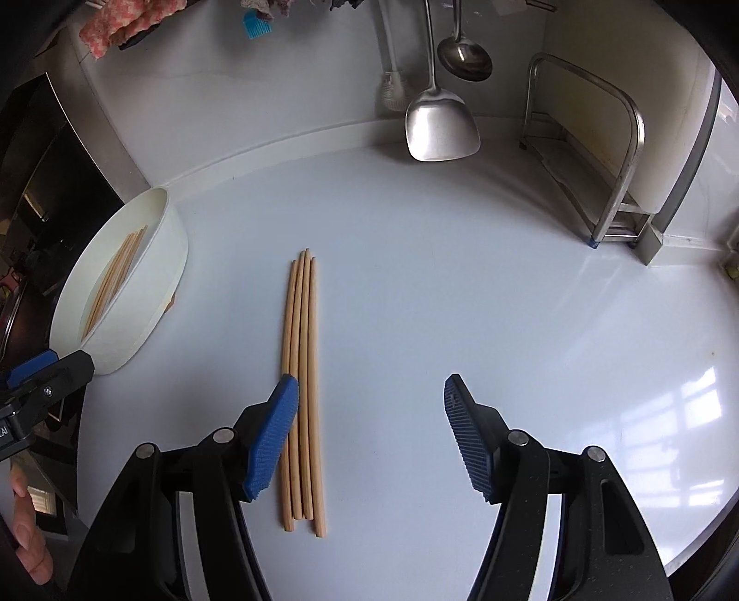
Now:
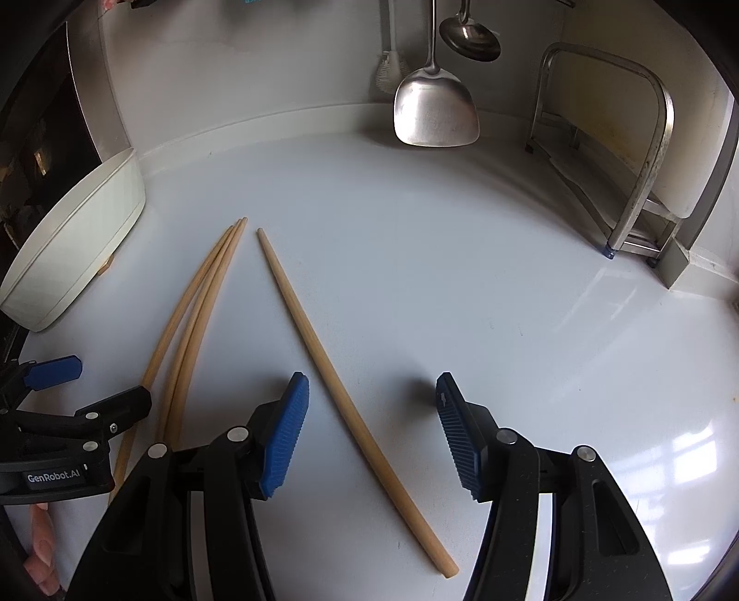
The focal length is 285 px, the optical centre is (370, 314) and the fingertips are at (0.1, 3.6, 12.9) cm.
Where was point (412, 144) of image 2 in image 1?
[424, 160]
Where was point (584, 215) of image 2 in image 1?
[572, 211]
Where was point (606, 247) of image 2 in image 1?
[590, 239]
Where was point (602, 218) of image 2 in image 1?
[586, 216]
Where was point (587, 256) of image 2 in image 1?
[575, 249]
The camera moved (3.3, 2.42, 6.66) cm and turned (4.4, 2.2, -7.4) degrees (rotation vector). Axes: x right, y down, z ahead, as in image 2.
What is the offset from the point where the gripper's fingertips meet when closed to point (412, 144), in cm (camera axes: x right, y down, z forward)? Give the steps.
Same point in image 1: (424, 160)
Lens distortion: too large to triangulate
Depth ≈ 26.4 cm
Right of the camera ≈ 4.5 cm
Down from the camera ≈ -18.4 cm
Offset = (right, down, depth) − fingertips = (4.5, -18.4, 26.4) − (0.1, 3.6, 12.9) = (4.4, -22.0, 13.5) cm
Is that point where the fingertips would close? no
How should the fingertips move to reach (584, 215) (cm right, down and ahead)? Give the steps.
Same point in image 1: (572, 211)
Lens distortion: too large to triangulate
Depth ≈ 20.6 cm
Right of the camera ≈ 20.8 cm
Down from the camera ≈ -9.7 cm
Offset = (right, down, depth) − fingertips = (20.8, -9.7, 20.6) − (0.1, 3.6, 12.9) = (20.7, -13.3, 7.7) cm
Is that point where the fingertips would close? no
